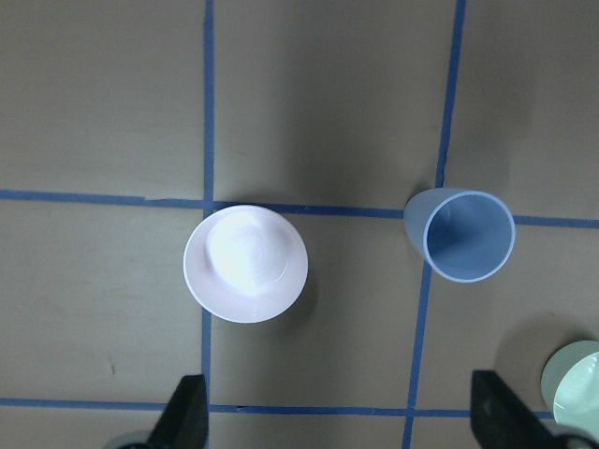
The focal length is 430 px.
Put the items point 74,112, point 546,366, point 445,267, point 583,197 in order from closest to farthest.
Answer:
point 445,267 < point 74,112 < point 583,197 < point 546,366

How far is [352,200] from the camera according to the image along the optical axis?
45.8 centimetres

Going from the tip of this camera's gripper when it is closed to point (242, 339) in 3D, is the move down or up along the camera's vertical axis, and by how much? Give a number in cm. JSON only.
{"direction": "down", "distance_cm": 7.1}

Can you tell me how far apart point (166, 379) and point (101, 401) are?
79 mm

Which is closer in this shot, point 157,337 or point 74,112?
point 74,112

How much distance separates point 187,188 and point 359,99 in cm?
19.8

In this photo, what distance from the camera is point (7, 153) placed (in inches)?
16.96

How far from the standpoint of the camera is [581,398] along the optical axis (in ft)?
1.693

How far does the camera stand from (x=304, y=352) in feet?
1.611

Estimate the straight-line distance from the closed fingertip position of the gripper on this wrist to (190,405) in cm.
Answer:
5.7

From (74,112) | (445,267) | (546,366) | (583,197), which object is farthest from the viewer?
(546,366)

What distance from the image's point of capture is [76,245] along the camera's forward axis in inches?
17.85

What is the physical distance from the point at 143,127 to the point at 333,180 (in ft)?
0.652

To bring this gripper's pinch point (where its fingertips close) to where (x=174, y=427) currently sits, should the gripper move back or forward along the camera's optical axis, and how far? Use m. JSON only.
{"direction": "back", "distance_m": 0.048}

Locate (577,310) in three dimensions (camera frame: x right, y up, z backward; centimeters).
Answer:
(31.5, -10.0, -49.8)

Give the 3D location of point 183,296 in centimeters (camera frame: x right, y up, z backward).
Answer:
(-13.0, -7.9, -47.1)

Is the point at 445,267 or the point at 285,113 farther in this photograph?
the point at 285,113

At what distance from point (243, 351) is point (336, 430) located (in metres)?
0.150

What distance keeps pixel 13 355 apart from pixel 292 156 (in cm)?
37.7

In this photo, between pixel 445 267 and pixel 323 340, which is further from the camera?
pixel 323 340

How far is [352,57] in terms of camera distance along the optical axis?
429 millimetres

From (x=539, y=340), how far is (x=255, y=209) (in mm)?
364

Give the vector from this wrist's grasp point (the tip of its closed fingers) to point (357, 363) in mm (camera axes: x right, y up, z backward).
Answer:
(51, -102, -337)

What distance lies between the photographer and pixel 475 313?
0.493 metres

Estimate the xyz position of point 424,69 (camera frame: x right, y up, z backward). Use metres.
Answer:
(0.121, 0.155, -0.435)

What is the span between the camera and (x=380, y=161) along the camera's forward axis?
1.480 ft

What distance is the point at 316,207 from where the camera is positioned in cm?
45.8
